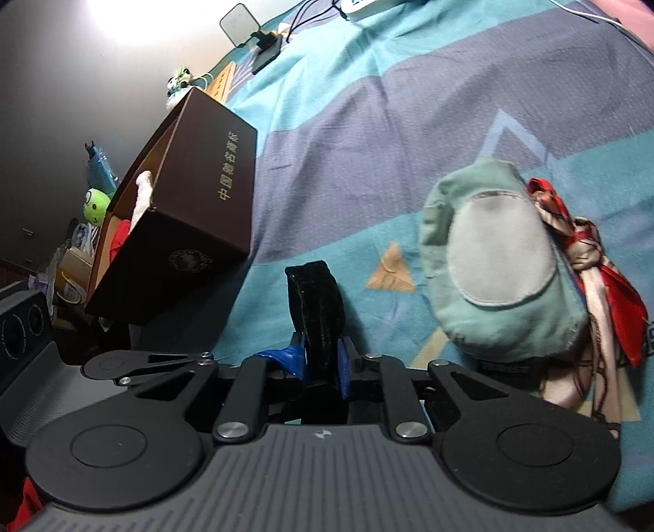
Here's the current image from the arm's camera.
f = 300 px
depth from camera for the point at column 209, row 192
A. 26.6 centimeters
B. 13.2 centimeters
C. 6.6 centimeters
A. 26.6 centimeters
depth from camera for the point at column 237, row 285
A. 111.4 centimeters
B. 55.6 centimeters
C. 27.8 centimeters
C. 27.8 centimeters
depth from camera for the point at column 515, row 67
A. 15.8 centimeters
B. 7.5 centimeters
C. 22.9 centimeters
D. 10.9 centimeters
A. 15.8 centimeters
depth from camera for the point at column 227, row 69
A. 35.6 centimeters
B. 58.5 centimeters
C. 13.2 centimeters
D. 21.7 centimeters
B. 58.5 centimeters
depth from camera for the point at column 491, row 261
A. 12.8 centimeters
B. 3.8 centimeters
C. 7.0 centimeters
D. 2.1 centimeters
A. 12.8 centimeters
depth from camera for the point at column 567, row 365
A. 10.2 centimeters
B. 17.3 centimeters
A. 10.2 centimeters
